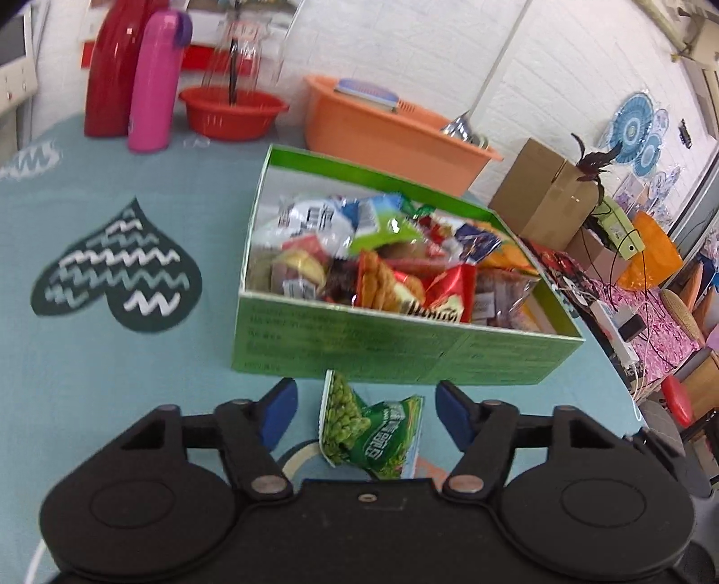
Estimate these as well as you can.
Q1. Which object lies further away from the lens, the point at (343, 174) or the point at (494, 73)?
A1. the point at (494, 73)

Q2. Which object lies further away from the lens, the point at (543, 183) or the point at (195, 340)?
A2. the point at (543, 183)

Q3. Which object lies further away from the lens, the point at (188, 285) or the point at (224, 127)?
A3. the point at (224, 127)

